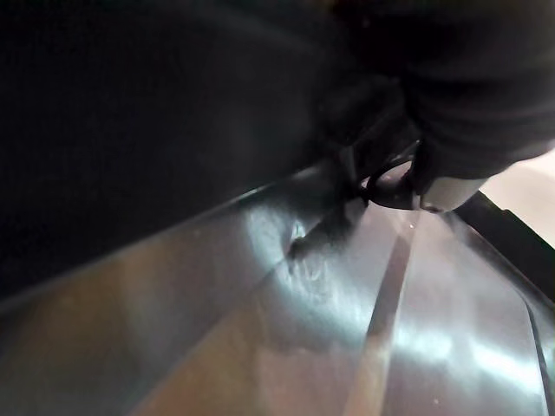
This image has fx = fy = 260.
**Seen from the camera, which is farther off, the surface at (284, 279) or the surface at (103, 146)?**
I'd go with the surface at (284, 279).

**Looking at this photo, what's the depth of the surface at (479, 384), in cm?**
9.8 cm.

**am i right that the surface at (508, 129) is further from camera than the surface at (329, 137)**
no

